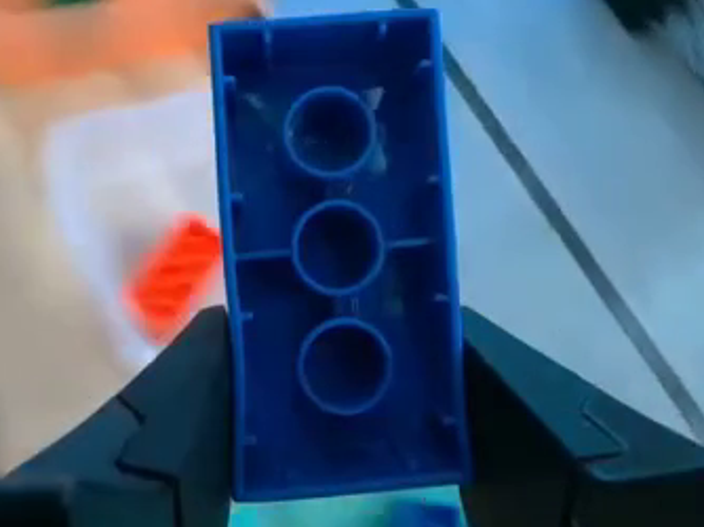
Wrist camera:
Suppose we store range-from-camera for the red-orange block at (180,268) and the blue block at (329,81). Which gets the maximum of the two ranges, the blue block at (329,81) or the red-orange block at (180,268)?
(a) the red-orange block
(b) the blue block
a
Which direction, right or left from the camera's perspective, does the red-orange block at (180,268) travel if someone pushes it directly away from the blue block at (329,81)?
(a) right
(b) left
b
If you subtract the horizontal image position of the blue block at (329,81) from that of the red-orange block at (180,268), measured from the left edge, is the result positive?
(a) yes
(b) no
b
